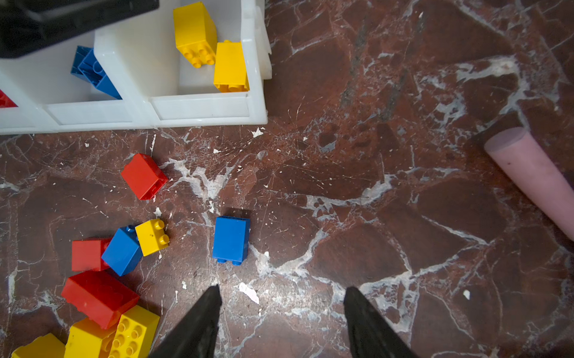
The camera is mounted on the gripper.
lens-to-blue lego near x=232, y=228 distance: 20.2 cm
left or right from the fingertips to the blue lego near x=232, y=228: left
the pink cylinder approach-axis distance ahead of gripper: 8.4 cm
the pink cylinder above/below tool axis (wrist cam): up 3.9 cm
the pink cylinder horizontal offset from tool tip: right 17.9 cm
